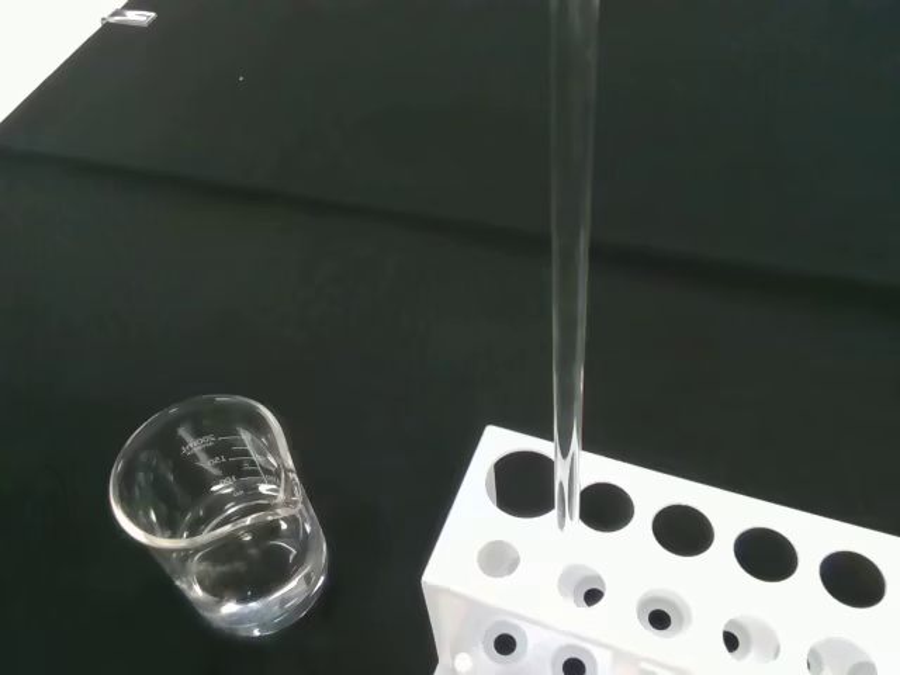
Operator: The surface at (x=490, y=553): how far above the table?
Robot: 0.084 m
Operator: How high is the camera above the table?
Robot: 0.377 m
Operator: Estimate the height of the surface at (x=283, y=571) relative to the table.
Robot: 0.045 m
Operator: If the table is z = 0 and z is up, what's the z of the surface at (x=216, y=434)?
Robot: 0.077 m
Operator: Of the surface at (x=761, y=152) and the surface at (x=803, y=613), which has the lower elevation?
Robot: the surface at (x=761, y=152)
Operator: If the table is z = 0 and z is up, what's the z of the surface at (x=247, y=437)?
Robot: 0.074 m
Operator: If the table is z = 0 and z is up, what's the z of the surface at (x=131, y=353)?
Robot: 0.000 m
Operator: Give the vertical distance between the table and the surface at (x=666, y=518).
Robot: 0.081 m
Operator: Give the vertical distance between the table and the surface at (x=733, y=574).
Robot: 0.086 m
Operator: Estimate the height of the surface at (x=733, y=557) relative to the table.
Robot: 0.086 m
